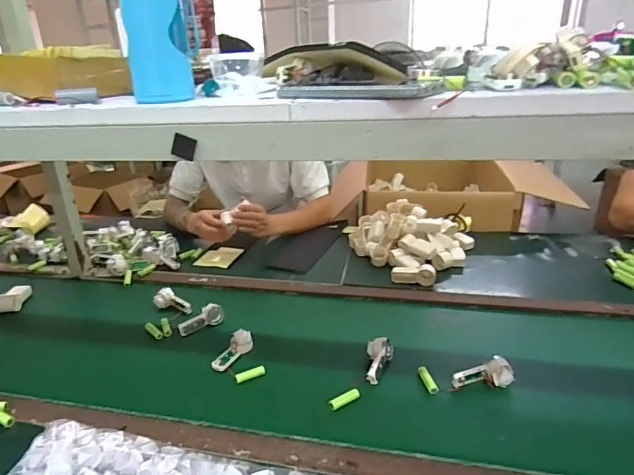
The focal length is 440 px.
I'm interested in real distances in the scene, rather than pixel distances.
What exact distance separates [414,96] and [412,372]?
1.568 feet

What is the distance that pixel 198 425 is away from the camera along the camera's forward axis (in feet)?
2.121

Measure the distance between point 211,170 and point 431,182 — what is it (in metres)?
0.940

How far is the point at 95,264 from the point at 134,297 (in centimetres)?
22.8

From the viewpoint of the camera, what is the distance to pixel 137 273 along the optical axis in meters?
1.080

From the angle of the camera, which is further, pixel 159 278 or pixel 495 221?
pixel 495 221

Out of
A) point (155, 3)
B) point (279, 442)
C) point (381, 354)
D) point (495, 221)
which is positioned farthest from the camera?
point (495, 221)

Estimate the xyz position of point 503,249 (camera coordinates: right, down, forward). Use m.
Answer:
(0.531, 0.034, 1.313)

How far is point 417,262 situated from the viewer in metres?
1.078

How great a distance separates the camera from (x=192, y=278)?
1.051 metres

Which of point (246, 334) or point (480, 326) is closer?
point (246, 334)

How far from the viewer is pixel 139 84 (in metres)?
0.501

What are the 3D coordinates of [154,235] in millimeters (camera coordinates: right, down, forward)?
(-490, -7, 1290)

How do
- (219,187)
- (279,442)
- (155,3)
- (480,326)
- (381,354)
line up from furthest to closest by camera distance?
(219,187)
(480,326)
(381,354)
(279,442)
(155,3)

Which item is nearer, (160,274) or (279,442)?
(279,442)

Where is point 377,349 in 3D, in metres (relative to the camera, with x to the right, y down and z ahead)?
(0.101, 0.192, 0.767)

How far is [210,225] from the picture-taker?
1104mm

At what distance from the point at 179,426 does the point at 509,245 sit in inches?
40.78

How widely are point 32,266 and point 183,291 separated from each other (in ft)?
1.590

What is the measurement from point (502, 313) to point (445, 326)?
117 millimetres

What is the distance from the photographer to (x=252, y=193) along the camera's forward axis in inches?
55.72

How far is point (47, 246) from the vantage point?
1211mm

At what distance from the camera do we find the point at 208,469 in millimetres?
527
